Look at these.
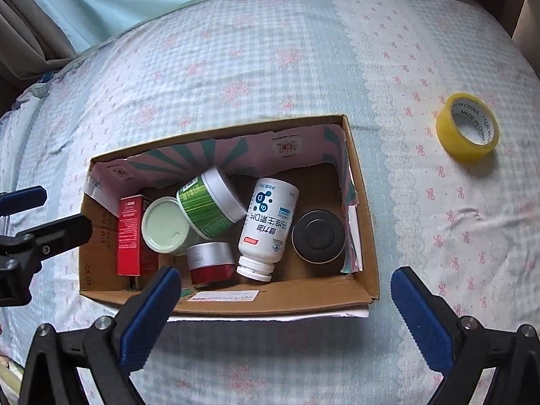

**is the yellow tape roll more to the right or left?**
Right

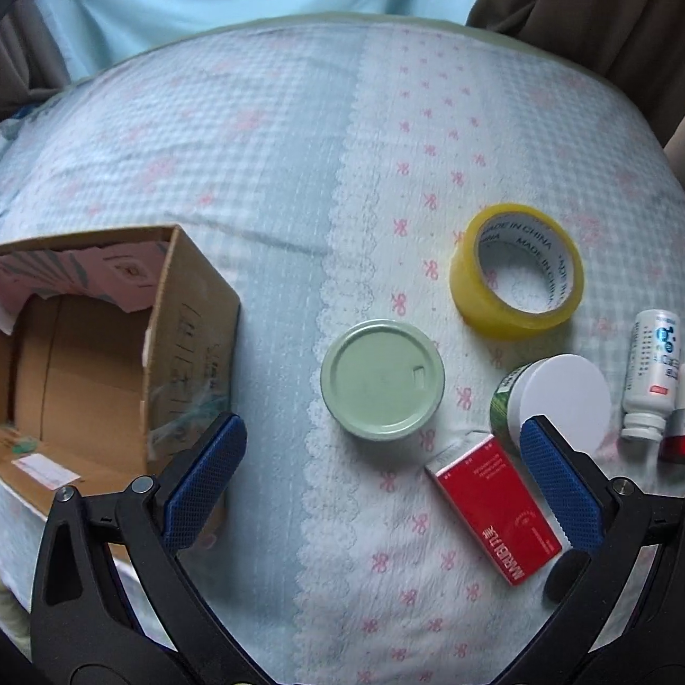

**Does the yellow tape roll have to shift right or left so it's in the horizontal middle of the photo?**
Left

